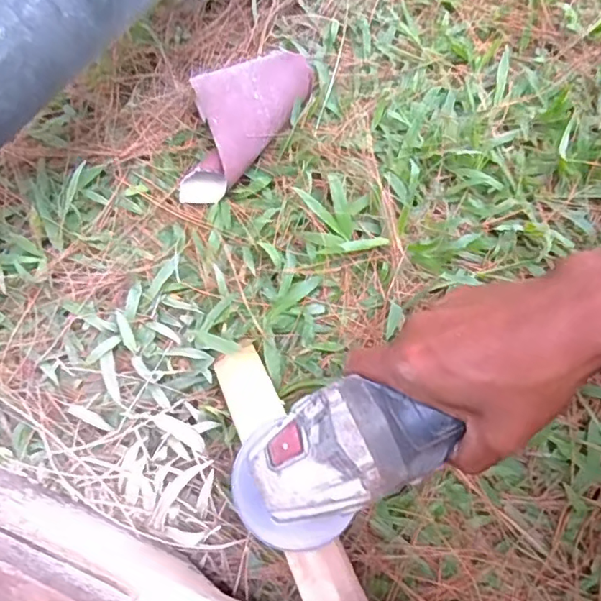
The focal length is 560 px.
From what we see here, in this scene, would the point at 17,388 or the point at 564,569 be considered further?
the point at 17,388

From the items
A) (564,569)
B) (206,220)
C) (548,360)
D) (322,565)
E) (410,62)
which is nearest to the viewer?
(548,360)

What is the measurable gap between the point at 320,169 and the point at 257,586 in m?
0.346

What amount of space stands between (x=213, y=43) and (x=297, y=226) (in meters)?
0.232

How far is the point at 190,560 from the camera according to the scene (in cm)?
40.4

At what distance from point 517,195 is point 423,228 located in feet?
0.320

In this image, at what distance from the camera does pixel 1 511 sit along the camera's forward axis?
0.369 metres

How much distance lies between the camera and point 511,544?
1.318ft

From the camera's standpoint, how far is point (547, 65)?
0.550m

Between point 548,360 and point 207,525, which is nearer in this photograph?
point 548,360

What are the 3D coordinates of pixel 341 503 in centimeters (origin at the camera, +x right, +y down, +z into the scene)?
(2.3, 11.2, 30.5)

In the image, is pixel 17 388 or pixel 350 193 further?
pixel 350 193

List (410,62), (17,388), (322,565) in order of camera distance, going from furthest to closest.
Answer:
(410,62)
(17,388)
(322,565)

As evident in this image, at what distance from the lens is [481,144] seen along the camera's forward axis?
20.50 inches

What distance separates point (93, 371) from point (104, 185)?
0.588ft

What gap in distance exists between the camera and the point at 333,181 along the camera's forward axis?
19.35 inches

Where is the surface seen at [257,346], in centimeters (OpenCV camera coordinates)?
(-3.6, 3.9, 46.2)

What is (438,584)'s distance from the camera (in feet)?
1.294

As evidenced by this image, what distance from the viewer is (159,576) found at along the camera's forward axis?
0.353 metres

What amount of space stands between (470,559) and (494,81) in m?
0.444

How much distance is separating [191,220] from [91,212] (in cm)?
9.9

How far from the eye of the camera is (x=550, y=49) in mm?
562

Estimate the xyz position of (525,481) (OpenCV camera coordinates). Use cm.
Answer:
(17.4, 13.9, 42.8)
